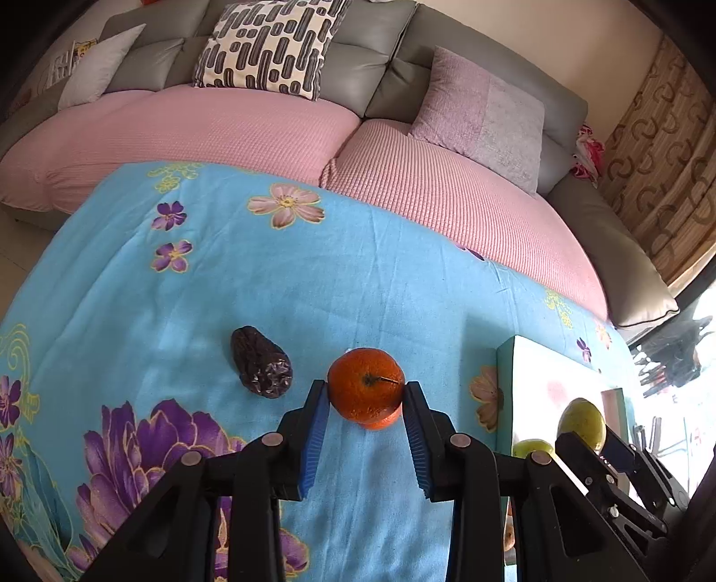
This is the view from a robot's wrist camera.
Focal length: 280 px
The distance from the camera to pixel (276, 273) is 24.1 centimetres.
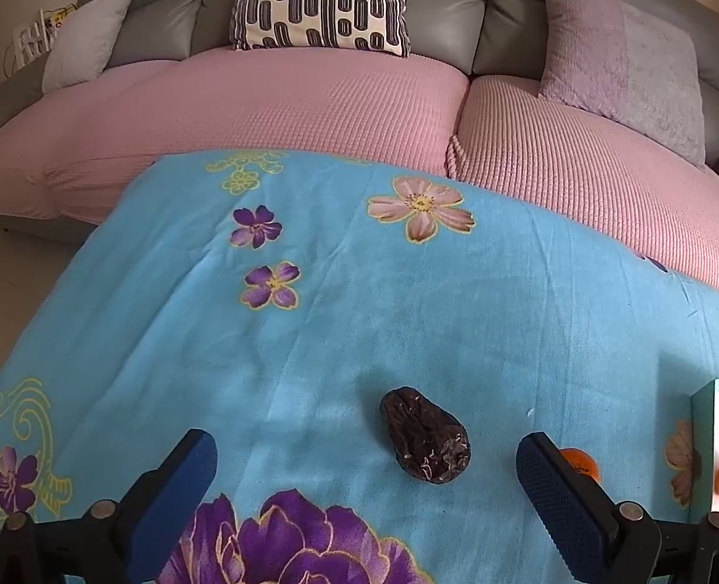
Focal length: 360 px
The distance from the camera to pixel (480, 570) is 13.7 centimetres.
